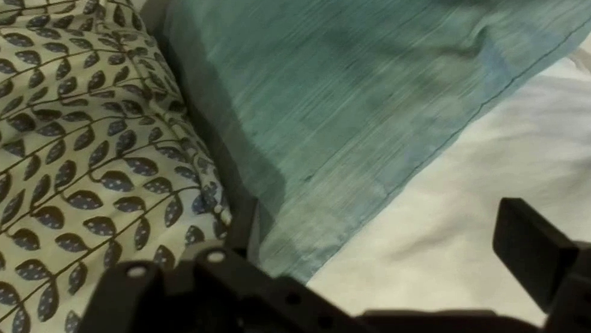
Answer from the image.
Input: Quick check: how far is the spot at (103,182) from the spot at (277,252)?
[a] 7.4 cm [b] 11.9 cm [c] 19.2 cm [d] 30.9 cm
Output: b
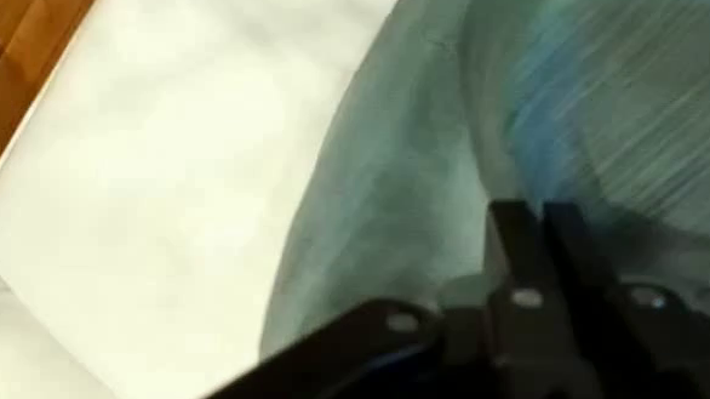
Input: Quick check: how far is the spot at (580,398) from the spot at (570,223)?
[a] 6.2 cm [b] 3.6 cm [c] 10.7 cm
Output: a
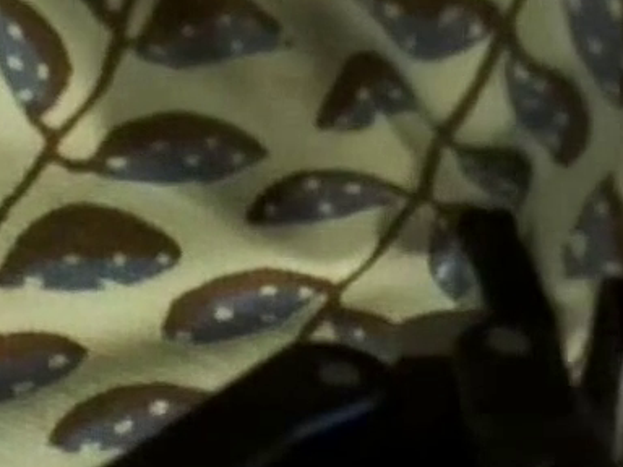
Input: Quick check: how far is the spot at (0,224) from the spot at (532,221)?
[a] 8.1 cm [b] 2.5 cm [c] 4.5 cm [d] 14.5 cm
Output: a
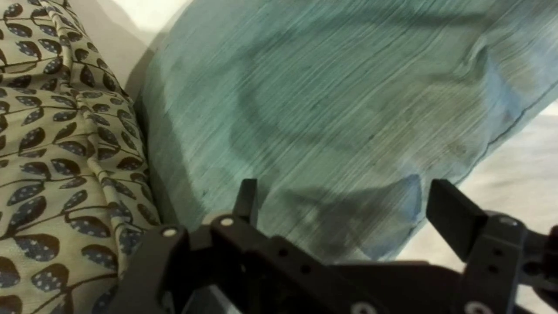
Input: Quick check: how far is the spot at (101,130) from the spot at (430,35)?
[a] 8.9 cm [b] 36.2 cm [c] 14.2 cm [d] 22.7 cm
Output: d
